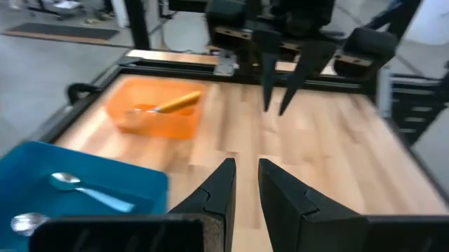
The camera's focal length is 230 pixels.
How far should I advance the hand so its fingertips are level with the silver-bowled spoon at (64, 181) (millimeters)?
214 mm.
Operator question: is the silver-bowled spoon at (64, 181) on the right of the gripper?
No.
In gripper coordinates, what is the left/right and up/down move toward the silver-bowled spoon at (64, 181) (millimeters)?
272 mm left and 150 mm down.
